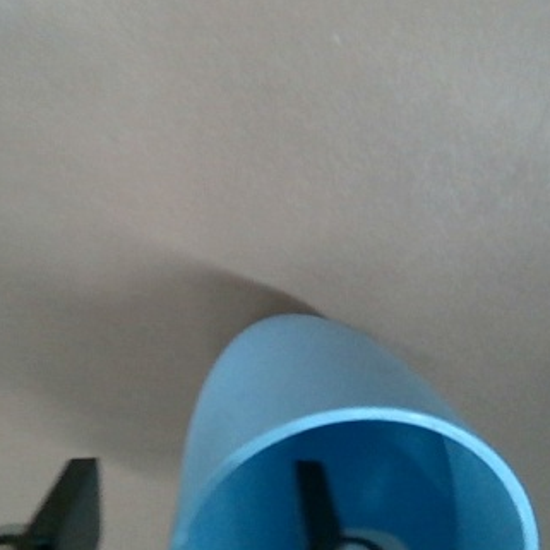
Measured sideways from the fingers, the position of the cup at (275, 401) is 2cm right.
